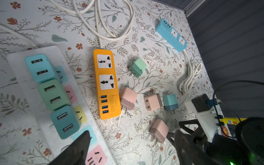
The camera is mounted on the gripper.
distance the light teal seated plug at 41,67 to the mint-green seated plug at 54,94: 4.3 cm
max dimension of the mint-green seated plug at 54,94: 4.2 cm
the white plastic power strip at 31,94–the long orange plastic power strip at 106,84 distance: 12.9 cm
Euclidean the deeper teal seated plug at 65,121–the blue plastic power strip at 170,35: 44.5 cm
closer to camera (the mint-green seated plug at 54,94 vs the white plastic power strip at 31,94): the mint-green seated plug
